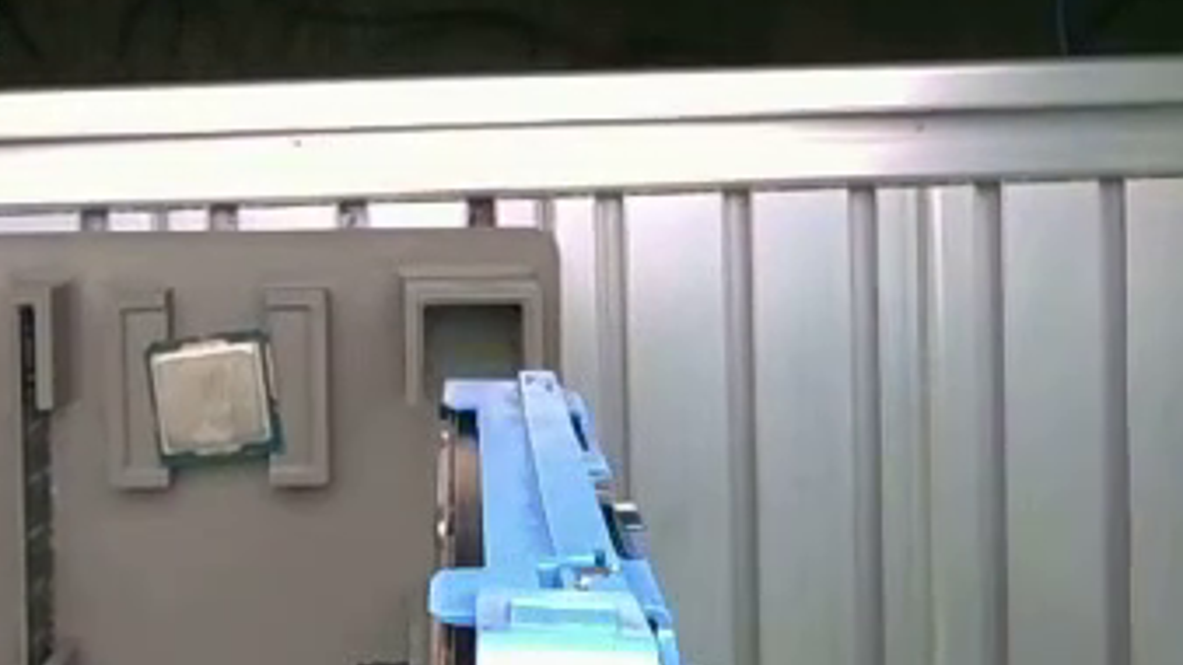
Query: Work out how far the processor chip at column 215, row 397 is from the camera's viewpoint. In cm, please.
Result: Depth: 41.1cm.
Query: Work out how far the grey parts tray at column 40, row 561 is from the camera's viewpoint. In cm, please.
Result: Depth: 41.2cm.
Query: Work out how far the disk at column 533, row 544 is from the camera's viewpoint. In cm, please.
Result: Depth: 16.9cm.
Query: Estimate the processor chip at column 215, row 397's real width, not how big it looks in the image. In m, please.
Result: It's about 0.036m across.
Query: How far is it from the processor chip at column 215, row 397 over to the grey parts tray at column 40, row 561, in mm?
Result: They're about 72mm apart.
